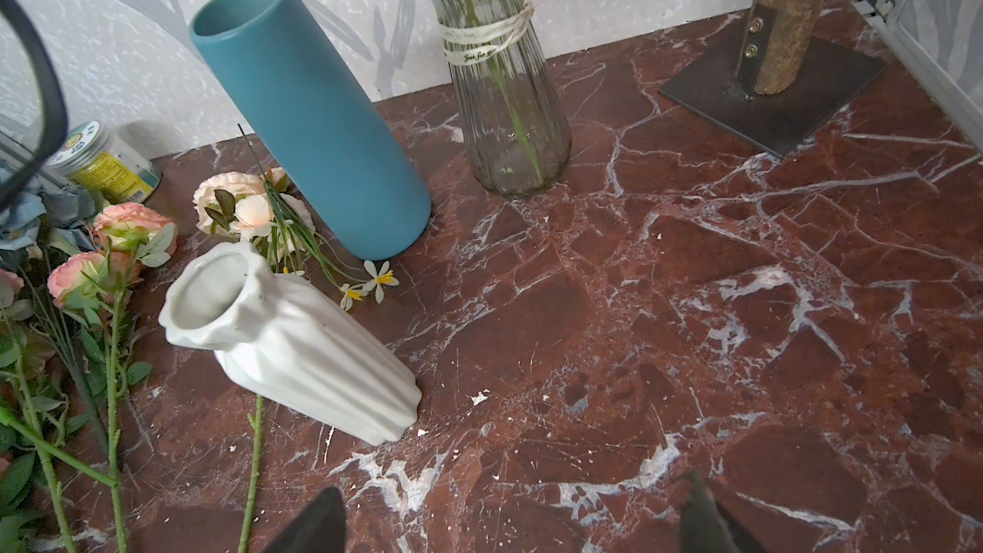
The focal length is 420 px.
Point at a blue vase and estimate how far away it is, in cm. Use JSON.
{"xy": [268, 51], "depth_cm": 26.4}
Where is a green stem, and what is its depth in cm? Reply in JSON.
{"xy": [35, 438], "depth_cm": 38.6}
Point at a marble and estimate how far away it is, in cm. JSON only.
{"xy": [824, 326], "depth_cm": 29.4}
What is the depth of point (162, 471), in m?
0.364
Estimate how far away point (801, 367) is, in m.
0.285
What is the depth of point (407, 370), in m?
0.331
